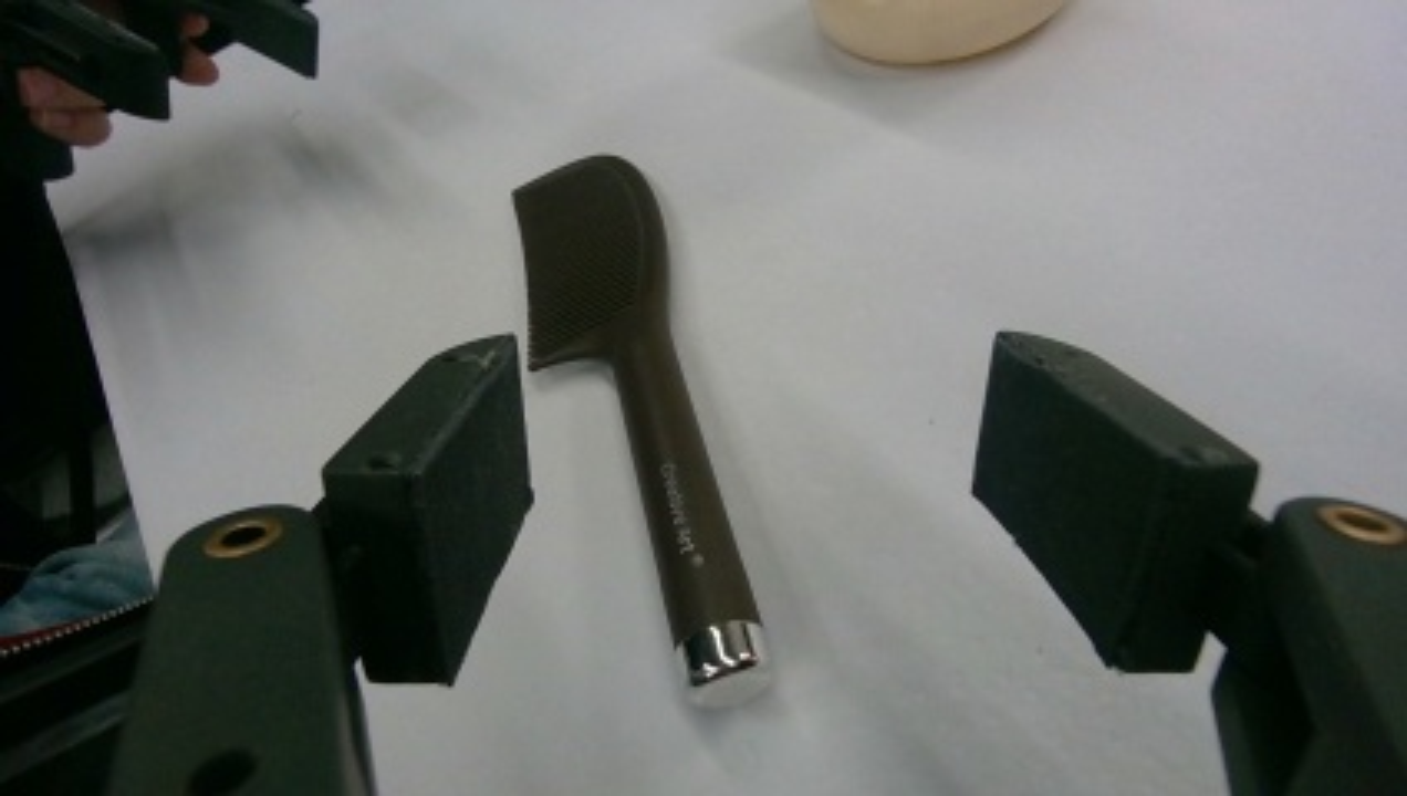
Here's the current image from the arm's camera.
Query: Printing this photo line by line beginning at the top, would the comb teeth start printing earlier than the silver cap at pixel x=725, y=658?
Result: Yes
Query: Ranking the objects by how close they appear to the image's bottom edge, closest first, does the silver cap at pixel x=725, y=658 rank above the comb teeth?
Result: Yes
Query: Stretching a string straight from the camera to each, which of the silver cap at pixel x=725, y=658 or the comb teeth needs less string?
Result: The silver cap
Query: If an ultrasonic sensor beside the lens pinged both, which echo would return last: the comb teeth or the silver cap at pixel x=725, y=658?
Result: The comb teeth
